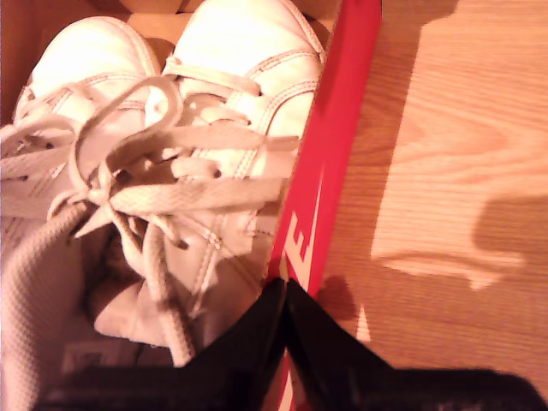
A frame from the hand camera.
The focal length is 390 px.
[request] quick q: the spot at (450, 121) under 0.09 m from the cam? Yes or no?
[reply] no
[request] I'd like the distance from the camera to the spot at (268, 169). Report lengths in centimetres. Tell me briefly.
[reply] In camera coordinates, the spot at (268, 169) has a depth of 17.8 cm.
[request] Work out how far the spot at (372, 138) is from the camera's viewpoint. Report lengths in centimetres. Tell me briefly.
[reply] From the lens, the spot at (372, 138) is about 21.7 cm away.
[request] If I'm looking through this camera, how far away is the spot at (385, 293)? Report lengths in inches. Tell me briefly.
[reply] Along the camera's viewing axis, the spot at (385, 293) is 7.6 in out.
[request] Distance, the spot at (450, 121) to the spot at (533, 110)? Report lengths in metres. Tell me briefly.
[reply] A string stretched from the spot at (450, 121) to the spot at (533, 110) would measure 0.039 m.
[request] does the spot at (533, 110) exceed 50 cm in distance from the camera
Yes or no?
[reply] no
